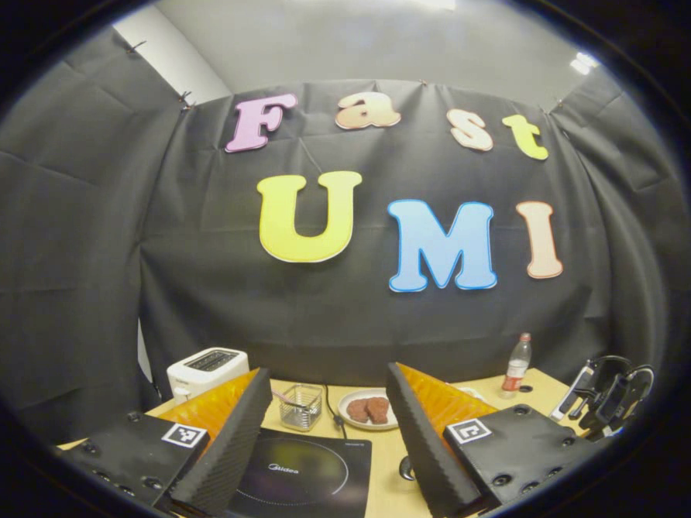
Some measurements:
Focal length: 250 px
Going straight from the point at (475, 351) to the white toaster near (207, 369) covers seventy-seven centimetres.
Between the white toaster near (207, 369) and the point at (475, 351), the object deeper in the scene is the point at (475, 351).
Along the camera's viewing axis, the point at (458, 144) is eighty-one centimetres out.
The distance between the lens and the point at (266, 137) is eighty-five centimetres.
The segment joining the point at (458, 144) and the point at (302, 183) has a length of sixty-four centimetres.
The z-distance from the camera to the point at (342, 105) is eighty-six centimetres.
The direct distance between the point at (194, 197) and the point at (342, 105) works out to seventy-five centimetres.
